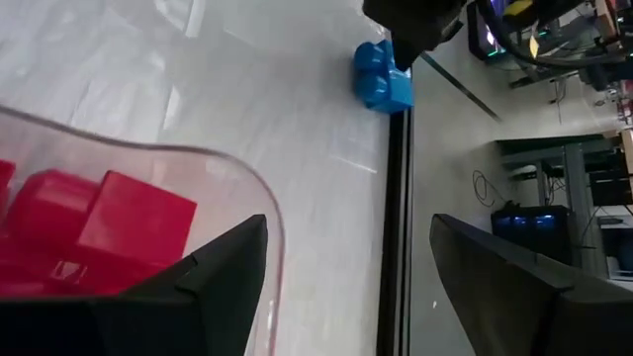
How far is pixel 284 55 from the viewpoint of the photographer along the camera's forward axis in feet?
0.91

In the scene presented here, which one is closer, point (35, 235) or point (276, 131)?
point (35, 235)

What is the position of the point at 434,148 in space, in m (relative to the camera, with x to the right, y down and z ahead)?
(0.784, -0.201, 2.113)

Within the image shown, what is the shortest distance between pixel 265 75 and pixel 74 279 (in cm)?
19.2

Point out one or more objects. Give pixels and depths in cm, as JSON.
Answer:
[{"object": "studded blue brick", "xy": [381, 80], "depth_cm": 31.1}]

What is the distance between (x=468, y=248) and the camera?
0.273ft

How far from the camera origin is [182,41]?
0.22 m

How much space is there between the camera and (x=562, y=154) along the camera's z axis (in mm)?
2527

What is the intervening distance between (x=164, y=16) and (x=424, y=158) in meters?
1.97

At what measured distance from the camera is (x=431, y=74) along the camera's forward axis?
2231 millimetres

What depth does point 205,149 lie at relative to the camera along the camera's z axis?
218 mm

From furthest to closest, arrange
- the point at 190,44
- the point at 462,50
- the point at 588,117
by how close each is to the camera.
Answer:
the point at 588,117 → the point at 462,50 → the point at 190,44

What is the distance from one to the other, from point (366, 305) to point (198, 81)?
0.24 metres

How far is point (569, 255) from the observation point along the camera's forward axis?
2.14 meters

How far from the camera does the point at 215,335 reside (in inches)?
2.68

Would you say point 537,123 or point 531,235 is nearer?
point 531,235

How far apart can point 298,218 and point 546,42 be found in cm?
349.0

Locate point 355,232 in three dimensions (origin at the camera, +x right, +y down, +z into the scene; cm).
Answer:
(3.7, 5.0, 30.0)
